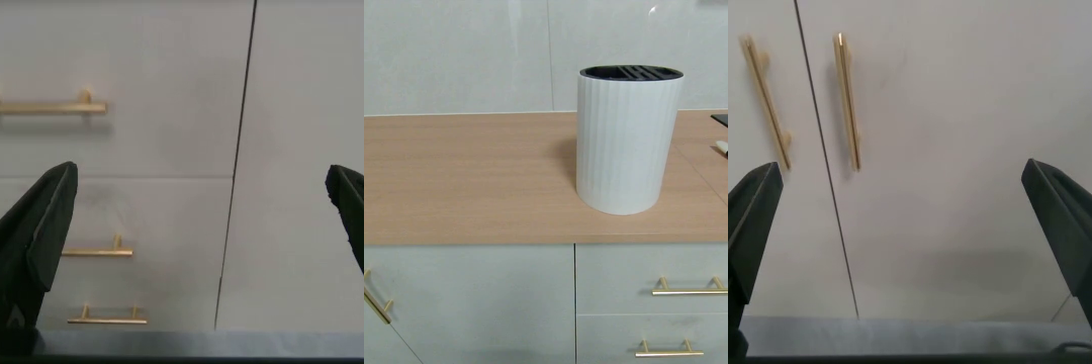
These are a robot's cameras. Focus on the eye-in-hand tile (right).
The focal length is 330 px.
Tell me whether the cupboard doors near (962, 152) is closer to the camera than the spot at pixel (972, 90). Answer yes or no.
no

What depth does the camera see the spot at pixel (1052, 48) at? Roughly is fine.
approx. 0.30 m

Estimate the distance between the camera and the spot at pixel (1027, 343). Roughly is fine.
approx. 0.75 m

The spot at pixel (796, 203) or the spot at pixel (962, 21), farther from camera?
the spot at pixel (796, 203)

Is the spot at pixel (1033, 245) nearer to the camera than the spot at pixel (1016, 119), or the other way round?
the spot at pixel (1016, 119)

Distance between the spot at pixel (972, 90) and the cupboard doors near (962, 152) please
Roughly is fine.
approx. 0.08 m

